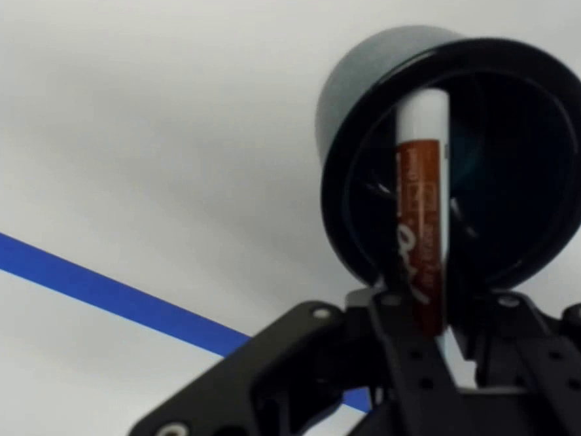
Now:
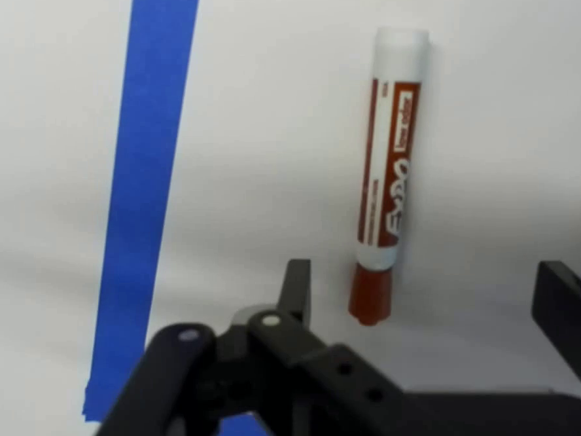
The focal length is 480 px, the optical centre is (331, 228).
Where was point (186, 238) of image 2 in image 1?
out of view
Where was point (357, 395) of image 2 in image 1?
on the gripper
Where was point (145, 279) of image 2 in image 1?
out of view
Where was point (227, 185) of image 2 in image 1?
[39, 19]
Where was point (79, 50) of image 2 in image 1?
out of view
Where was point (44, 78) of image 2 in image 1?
out of view
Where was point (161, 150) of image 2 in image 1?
out of view
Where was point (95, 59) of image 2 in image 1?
out of view
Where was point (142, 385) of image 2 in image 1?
on the gripper
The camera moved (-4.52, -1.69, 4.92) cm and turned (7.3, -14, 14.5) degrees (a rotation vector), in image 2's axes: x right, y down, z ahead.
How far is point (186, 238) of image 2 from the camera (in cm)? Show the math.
Same point in image 1: out of view, so can't triangulate
Depth ≈ 20.7 cm
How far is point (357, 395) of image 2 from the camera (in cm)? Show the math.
Same point in image 1: it moves with the camera, so can't triangulate
Depth ≈ 8.5 cm
